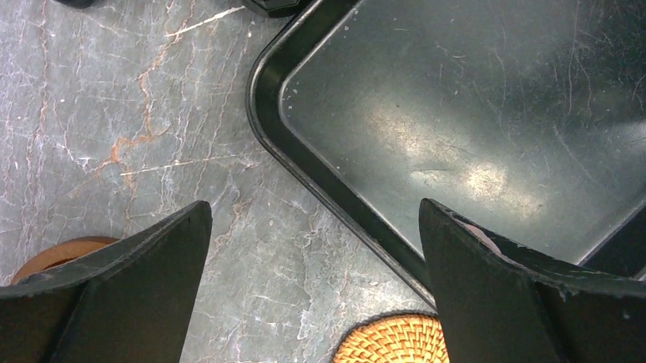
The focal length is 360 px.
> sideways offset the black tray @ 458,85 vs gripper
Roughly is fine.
0.09 meters to the right
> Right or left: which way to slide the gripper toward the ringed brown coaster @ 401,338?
right
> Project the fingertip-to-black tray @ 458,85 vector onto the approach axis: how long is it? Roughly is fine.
0.09 meters
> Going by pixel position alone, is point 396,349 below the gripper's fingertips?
yes
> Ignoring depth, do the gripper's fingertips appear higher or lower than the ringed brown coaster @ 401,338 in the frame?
higher
